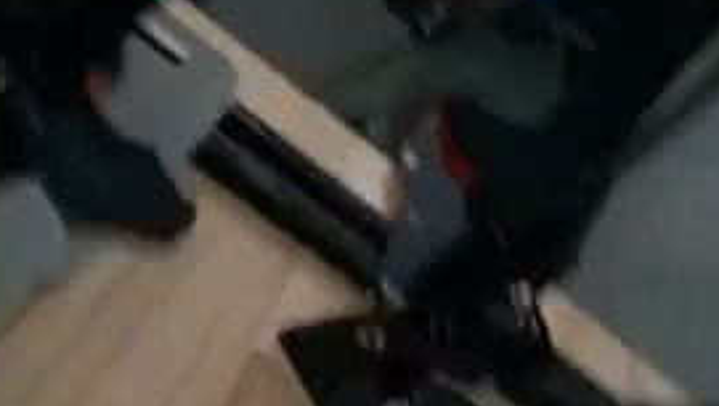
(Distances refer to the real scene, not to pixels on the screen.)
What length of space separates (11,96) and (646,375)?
0.692 metres

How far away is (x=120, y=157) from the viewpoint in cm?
25.5

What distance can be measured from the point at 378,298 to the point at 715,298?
10.317 ft

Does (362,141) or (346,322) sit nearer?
(346,322)

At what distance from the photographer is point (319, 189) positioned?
65.0 centimetres

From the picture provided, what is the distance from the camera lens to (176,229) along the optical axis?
0.904 feet

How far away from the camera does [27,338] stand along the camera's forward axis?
1.398ft

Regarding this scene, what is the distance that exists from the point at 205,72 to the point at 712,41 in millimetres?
307

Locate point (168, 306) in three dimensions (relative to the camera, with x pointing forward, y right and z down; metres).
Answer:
(0.501, -0.113, 0.062)

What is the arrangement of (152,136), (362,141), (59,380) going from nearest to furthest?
(59,380) → (152,136) → (362,141)

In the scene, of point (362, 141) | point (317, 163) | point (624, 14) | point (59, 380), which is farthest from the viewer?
point (362, 141)

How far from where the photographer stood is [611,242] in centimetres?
309.8

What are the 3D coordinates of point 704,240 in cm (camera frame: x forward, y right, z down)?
(376.9, 149.1, 16.8)

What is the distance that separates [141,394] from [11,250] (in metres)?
0.106

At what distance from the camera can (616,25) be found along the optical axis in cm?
52.4

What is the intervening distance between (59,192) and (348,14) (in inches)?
111.05

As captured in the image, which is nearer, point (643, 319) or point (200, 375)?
point (200, 375)

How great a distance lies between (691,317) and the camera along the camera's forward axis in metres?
3.137

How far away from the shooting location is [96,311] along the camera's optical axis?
0.465m

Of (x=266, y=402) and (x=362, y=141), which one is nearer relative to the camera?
(x=266, y=402)

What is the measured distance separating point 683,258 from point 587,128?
315.2 centimetres

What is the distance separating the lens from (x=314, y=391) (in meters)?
0.519

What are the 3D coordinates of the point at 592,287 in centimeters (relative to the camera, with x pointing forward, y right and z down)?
(276.7, 74.5, 27.7)
